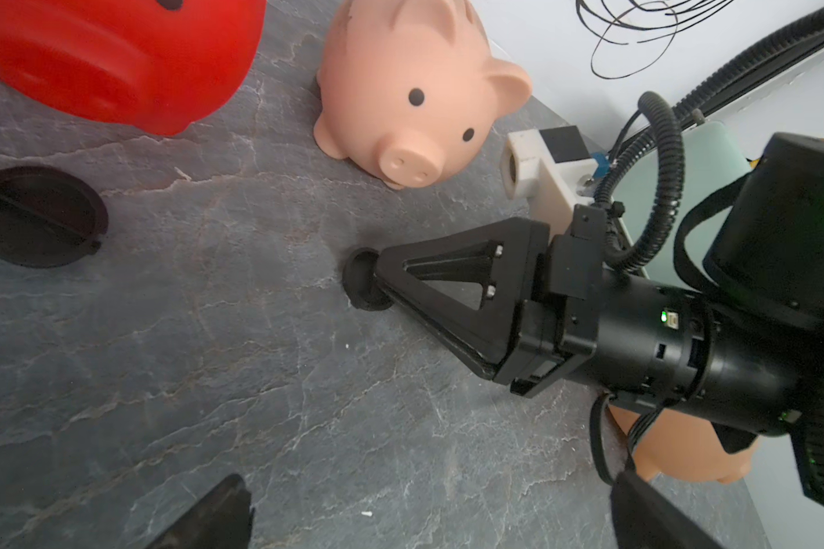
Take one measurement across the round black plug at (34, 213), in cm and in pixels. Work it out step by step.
Real span ≈ 3.5 cm
Opposite edges: (22, 266), (46, 166)
Span in pixels = sqrt((46 - 22)^2 + (266 - 166)^2) = 103 px
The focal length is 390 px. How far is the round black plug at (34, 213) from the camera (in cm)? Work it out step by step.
Depth = focal length * real span / span in pixels = 390 * 3.5 / 103 = 13.3 cm
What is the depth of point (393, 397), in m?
0.209
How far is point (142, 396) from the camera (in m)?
0.138
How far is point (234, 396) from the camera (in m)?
0.158
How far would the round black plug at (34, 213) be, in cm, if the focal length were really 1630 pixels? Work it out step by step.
Depth = focal length * real span / span in pixels = 1630 * 3.5 / 103 = 55.4 cm
